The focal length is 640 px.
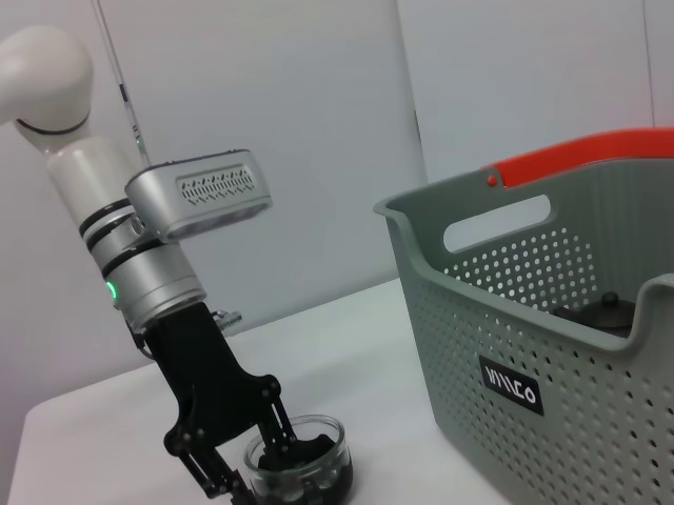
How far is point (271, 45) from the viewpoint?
2.706 ft

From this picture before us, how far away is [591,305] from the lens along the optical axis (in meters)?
0.580

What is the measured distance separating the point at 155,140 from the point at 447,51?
382mm

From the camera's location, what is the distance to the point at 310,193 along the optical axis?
88.6 cm

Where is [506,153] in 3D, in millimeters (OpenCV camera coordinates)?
(192, -120, 756)

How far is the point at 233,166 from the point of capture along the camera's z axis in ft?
1.482

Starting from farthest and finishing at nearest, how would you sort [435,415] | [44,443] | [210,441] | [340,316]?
[340,316], [44,443], [435,415], [210,441]

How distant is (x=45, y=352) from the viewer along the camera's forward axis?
819 mm

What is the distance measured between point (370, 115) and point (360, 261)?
0.688ft

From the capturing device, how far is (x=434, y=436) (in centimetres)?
52.9

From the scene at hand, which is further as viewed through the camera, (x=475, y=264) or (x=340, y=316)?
(x=340, y=316)

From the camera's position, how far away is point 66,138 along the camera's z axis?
0.492 meters

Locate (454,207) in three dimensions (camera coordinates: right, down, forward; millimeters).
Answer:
(94, -40, 542)

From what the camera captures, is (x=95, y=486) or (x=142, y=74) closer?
(x=95, y=486)

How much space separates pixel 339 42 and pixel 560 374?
2.100 feet

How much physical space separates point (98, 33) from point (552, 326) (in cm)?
66.5

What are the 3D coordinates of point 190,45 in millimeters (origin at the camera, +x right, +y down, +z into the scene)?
(-190, -259, 794)

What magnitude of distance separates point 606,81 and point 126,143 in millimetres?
550

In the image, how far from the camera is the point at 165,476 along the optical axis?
56.7 centimetres

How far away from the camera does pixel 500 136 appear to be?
2.481ft

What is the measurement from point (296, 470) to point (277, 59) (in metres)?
0.559

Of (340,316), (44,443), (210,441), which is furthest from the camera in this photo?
(340,316)

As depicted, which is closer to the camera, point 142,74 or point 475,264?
point 475,264
